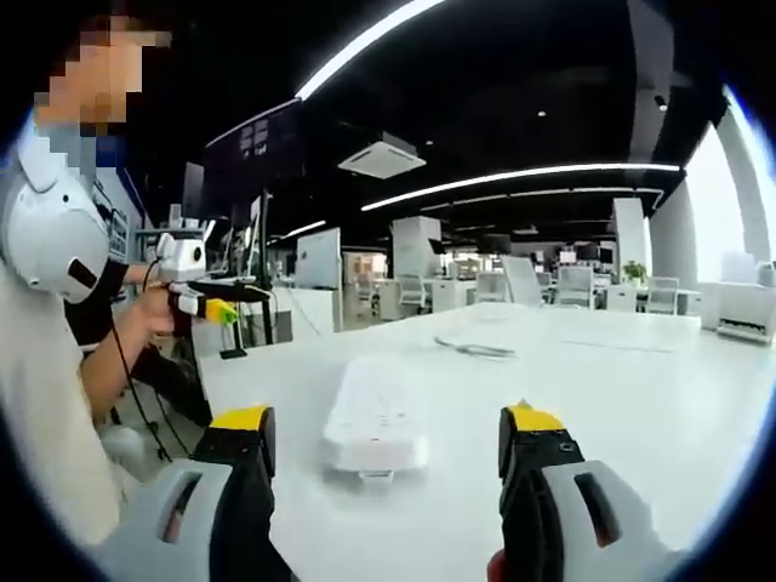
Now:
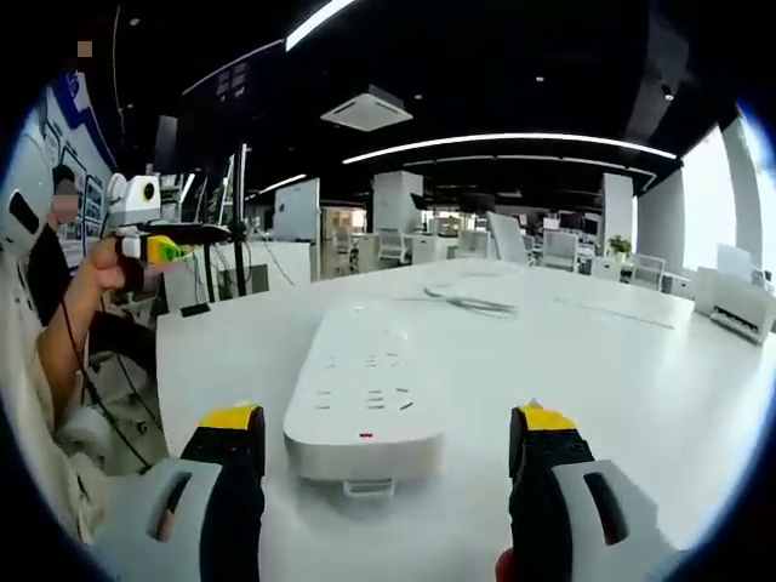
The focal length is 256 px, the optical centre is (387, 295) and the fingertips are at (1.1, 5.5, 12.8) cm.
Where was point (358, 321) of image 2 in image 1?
[378, 369]
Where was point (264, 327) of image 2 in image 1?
[298, 372]
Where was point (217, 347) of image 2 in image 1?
[259, 387]
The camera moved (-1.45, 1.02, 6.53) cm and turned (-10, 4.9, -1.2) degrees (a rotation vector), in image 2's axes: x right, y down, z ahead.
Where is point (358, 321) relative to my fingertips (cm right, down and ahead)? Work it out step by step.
Match in image 1: (378, 369)
Lens distortion: small
Corrected for the turn = (378, 369) rotated by (10, -4.9, 1.2) degrees = (356, 322)
Parallax in x = 356 - 358 = -2 px, too small to triangulate
Estimated depth ~ 22.1 cm
Right of the camera = (x - centre x) * depth / focal length = (358 - 387) * 22.1 / 256 = -2.5 cm
Down from the camera = (y - centre y) * depth / focal length = (321 - 295) * 22.1 / 256 = 2.2 cm
Offset = (right, down, depth) - fingertips = (-2.5, 2.2, 22.1) - (1.1, 5.5, 12.8) = (-3.6, -3.3, 9.3) cm
If I closed now, would that point be between the fingertips? no
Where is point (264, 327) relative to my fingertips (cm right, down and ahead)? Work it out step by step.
Match in image 1: (298, 372)
Lens distortion: too large to triangulate
Estimated depth ~ 29.2 cm
Right of the camera ~ -15.3 cm
Down from the camera ~ 4.1 cm
Offset = (right, down, depth) - fingertips = (-15.3, 4.1, 29.2) - (1.1, 5.5, 12.8) = (-16.4, -1.4, 16.4) cm
If I closed now, would that point be between the fingertips? no
